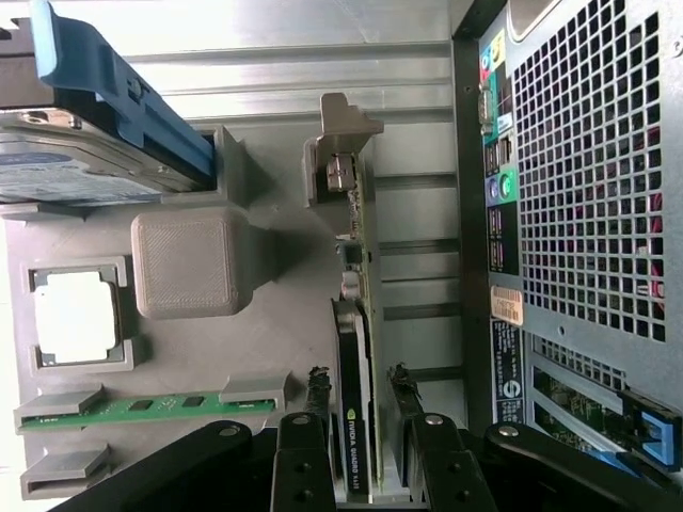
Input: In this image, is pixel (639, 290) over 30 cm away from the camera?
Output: no
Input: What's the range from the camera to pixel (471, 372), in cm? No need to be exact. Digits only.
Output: 25
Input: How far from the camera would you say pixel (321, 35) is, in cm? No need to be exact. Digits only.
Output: 25
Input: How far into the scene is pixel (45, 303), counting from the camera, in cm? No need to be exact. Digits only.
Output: 23
